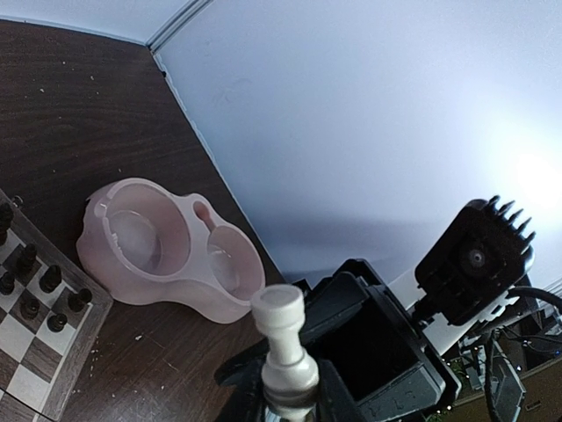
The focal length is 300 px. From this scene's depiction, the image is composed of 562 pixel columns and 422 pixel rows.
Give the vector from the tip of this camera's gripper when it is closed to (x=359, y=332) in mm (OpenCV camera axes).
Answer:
(36, 6, 50)

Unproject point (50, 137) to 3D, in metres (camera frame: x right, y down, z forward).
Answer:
(-0.305, -0.105, 0.284)

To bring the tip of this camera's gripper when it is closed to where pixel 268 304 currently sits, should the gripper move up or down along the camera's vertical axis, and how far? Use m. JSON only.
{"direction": "up", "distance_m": 0.033}

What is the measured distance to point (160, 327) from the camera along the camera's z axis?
325 millimetres

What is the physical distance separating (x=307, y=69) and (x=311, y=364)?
23.69 inches

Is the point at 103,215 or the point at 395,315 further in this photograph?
the point at 103,215

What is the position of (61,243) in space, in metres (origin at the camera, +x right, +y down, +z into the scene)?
(-0.247, 0.026, 0.256)

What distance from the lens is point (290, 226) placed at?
670mm

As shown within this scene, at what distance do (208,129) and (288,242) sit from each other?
1.068ft

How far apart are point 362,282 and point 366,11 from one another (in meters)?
0.579

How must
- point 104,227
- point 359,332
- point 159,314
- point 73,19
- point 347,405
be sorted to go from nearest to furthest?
point 347,405
point 359,332
point 104,227
point 159,314
point 73,19

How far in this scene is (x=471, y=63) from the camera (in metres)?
0.458

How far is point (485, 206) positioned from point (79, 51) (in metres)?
0.596

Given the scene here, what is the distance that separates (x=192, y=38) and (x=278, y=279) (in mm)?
607

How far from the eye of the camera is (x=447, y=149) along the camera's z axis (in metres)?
0.528

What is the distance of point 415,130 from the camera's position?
1.761 ft

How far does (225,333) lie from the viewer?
1.357ft

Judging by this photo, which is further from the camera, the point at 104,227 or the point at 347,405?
the point at 104,227

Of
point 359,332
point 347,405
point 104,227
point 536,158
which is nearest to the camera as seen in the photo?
point 347,405

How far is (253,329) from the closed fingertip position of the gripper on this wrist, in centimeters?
40.8

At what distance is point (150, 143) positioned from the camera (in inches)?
18.05

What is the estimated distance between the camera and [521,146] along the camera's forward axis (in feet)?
1.551

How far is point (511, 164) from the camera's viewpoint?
0.492 m

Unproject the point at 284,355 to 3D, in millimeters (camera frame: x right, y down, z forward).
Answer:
(-1, 34, 69)

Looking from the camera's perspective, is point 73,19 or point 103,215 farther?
point 73,19

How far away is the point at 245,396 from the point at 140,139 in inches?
18.74

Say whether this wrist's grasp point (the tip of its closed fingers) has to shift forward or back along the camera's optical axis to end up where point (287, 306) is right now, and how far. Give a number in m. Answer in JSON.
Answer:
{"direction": "back", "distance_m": 0.028}
